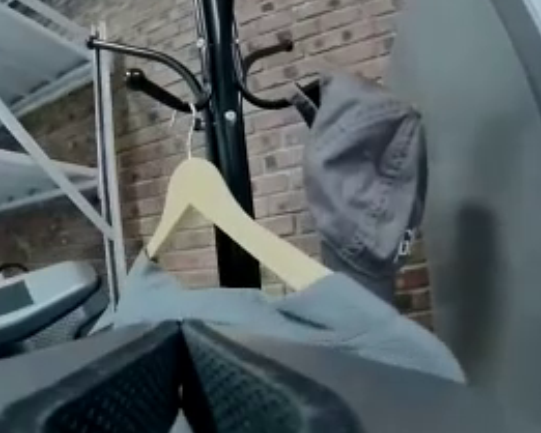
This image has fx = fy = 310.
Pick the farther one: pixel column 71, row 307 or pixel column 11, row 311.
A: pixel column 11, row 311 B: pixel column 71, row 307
B
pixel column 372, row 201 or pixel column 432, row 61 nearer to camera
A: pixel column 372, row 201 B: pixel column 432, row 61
A
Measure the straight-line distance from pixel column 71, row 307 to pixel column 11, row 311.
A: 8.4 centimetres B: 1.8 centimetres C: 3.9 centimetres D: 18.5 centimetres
C
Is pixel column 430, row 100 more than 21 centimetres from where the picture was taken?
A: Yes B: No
A
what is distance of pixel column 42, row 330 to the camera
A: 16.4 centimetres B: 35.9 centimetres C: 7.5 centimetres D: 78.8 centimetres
A
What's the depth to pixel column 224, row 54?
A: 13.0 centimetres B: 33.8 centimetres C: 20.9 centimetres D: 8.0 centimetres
B
